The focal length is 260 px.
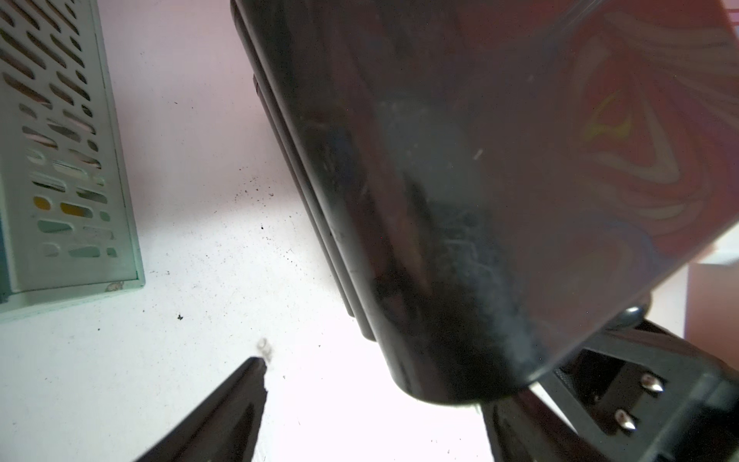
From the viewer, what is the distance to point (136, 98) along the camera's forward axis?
0.216 meters

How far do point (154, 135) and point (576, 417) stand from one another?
0.345 meters

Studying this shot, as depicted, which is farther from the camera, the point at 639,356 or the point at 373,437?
the point at 373,437

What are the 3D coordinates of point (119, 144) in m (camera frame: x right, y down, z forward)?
(-0.202, -0.062, 0.207)

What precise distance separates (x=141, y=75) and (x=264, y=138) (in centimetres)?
10.9

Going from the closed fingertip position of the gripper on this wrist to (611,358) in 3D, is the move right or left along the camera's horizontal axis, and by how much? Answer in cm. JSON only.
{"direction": "right", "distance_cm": 13.1}

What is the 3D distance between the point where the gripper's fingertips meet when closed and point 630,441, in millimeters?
134

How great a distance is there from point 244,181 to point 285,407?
7.24 inches

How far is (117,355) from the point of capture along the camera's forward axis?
0.195 metres

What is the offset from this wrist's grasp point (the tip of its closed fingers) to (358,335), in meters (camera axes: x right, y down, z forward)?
(-0.011, 0.042, 0.140)

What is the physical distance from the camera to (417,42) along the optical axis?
0.077 metres

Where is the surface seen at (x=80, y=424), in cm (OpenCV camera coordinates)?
(-20.9, 13.3, 18.6)

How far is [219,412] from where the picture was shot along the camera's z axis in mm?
69

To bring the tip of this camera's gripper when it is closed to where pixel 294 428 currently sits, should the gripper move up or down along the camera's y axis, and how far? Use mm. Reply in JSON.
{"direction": "down", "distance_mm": 107}

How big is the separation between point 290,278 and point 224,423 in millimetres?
160

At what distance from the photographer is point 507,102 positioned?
0.082m

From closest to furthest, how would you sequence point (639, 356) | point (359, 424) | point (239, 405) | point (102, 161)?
point (239, 405) < point (639, 356) < point (102, 161) < point (359, 424)

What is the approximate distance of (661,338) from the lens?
0.420 ft

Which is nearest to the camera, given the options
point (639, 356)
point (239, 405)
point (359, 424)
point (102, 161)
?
point (239, 405)

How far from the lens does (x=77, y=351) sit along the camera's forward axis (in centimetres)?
19.0

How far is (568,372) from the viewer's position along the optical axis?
0.143 meters

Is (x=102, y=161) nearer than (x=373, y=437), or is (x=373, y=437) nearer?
(x=102, y=161)

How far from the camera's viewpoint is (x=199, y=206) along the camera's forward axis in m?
0.218

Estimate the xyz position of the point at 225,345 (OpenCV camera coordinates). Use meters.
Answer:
(-0.119, 0.091, 0.211)

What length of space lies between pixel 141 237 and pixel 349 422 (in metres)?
0.225

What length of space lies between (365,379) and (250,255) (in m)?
0.145

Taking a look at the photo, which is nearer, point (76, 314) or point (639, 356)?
point (639, 356)
